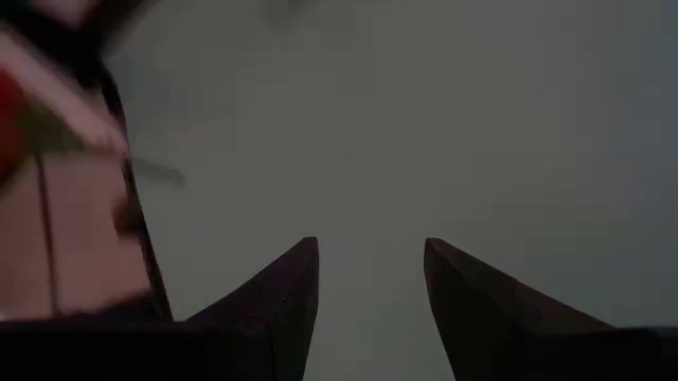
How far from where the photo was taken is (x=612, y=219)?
14.5cm

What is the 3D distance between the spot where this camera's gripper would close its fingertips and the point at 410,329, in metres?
0.088

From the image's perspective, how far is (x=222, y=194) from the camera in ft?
0.805

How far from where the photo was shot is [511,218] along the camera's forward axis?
0.162m

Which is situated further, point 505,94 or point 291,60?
point 291,60

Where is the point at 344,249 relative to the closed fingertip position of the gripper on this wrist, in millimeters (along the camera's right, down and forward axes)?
(-9, 14, 89)

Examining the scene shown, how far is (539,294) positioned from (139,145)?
31.9 centimetres

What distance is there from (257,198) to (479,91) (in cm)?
14.9

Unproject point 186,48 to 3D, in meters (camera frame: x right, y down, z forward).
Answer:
(-0.129, -0.121, 0.287)

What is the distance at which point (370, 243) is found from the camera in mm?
192

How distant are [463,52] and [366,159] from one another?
0.078 meters

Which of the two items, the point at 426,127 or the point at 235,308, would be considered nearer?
the point at 235,308

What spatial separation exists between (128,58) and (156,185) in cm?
13.9

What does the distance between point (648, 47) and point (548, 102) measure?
0.043 metres

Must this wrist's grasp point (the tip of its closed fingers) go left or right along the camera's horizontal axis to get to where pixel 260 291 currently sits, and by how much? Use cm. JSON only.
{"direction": "left", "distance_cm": 2.7}

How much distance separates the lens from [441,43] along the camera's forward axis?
0.623 ft

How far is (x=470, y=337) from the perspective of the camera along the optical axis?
0.076 m

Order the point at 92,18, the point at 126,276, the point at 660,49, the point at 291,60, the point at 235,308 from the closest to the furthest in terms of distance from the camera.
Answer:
the point at 235,308
the point at 660,49
the point at 291,60
the point at 126,276
the point at 92,18

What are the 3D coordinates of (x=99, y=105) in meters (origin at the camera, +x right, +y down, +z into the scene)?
(-0.217, -0.078, 0.306)

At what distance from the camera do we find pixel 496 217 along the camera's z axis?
0.542 ft

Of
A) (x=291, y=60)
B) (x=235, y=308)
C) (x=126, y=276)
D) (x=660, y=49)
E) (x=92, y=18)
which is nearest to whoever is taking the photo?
(x=235, y=308)

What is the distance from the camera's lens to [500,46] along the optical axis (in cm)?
17.6

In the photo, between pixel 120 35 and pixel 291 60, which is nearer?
pixel 291 60

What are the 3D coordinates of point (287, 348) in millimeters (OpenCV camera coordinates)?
(-11, 32, 69)

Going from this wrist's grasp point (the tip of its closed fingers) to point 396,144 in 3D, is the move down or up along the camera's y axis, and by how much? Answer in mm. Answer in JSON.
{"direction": "up", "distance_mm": 45}

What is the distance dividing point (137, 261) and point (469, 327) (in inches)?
10.94

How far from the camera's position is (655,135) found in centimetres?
14.3
